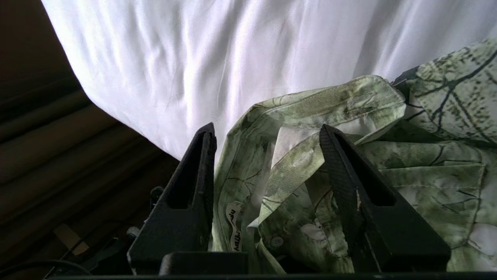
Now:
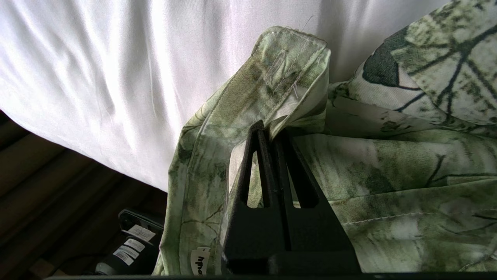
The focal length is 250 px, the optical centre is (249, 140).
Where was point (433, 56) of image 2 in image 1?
[432, 87]
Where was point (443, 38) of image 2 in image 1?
[439, 77]
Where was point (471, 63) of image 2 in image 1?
[454, 94]
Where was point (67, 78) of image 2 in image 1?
[153, 66]
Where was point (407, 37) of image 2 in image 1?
[417, 73]
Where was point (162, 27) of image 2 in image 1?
[244, 40]
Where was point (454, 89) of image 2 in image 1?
[443, 110]
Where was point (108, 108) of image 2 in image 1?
[178, 94]
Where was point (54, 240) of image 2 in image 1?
[80, 209]
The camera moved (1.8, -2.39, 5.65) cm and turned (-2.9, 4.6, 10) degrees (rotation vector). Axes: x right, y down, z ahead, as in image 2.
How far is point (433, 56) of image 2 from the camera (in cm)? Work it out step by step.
In image 1: (432, 87)
Lens distortion: small
With the camera's turn undone = (432, 87) rotated by (2.9, -4.6, -10) degrees = (393, 48)
Parallax in x = 393 − 433 = -40 px
Pixels from centre = 393 − 249 = 144 px
Depth = (focal length × move right − pixels from centre × move ahead) ÷ parallax = (250 × 1.8 − 144 × 5.65) ÷ (-40) = (450 − 813.6) ÷ (-40) = -363.6 ÷ (-40) = 9.1 cm
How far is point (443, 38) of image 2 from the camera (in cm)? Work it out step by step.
In image 1: (439, 77)
Lens distortion: small
With the camera's turn undone = (439, 77) rotated by (2.9, -4.6, -10) degrees = (398, 38)
Parallax in x = 398 − 443 = -45 px
Pixels from centre = 398 − 249 = 149 px
Depth = (focal length × move right − pixels from centre × move ahead) ÷ parallax = (250 × 1.8 − 149 × 5.65) ÷ (-45) = (450 − 841.85) ÷ (-45) = -391.85 ÷ (-45) = 8.7 cm
